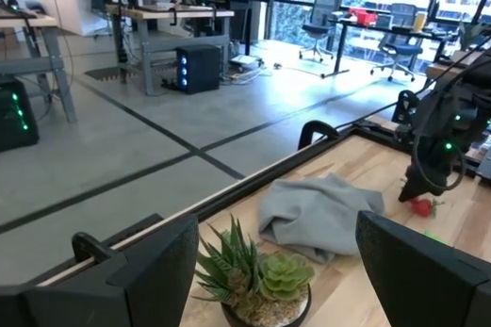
**The potted plant near <254, 282> - up or down from the gripper's centerline in the wrist image? Answer in JSON.**
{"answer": "down"}

**How far forward along the gripper's pointing direction does the potted plant near <254, 282> sit relative to the gripper's fingertips? [centimeters] Answer in JSON.**
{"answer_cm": 16.0}

